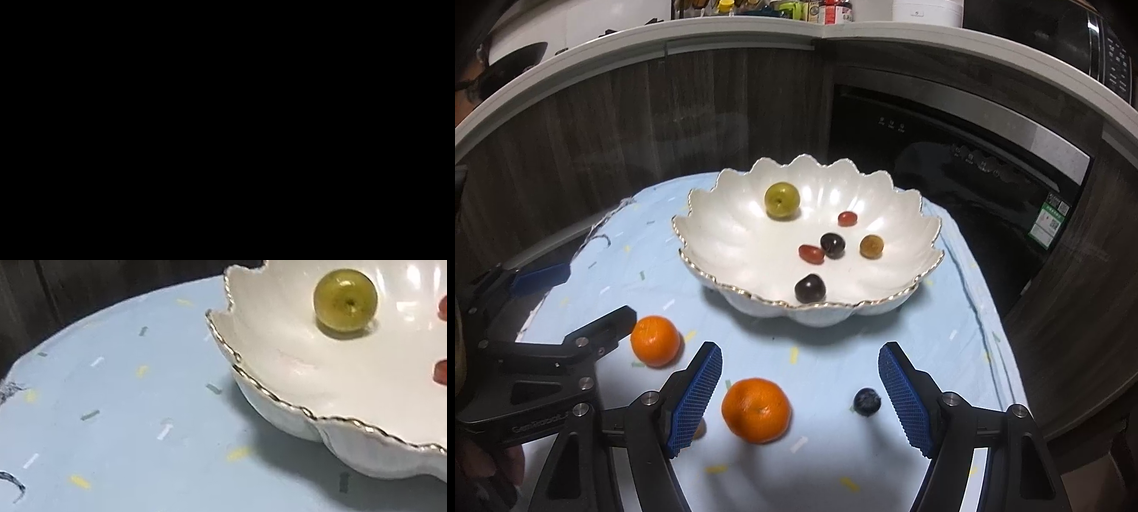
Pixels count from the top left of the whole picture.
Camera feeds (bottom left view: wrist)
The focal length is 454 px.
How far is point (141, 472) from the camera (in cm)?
26.0
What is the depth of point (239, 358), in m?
0.241
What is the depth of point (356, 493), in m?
0.238
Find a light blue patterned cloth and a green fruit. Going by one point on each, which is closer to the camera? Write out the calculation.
Light blue patterned cloth: at (142, 450), depth ≈ 27.4 cm
Green fruit: at (344, 302), depth ≈ 31.3 cm
Depths: 27.4 < 31.3
Answer: light blue patterned cloth
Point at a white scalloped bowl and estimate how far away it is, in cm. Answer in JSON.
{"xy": [350, 444], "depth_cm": 18.7}
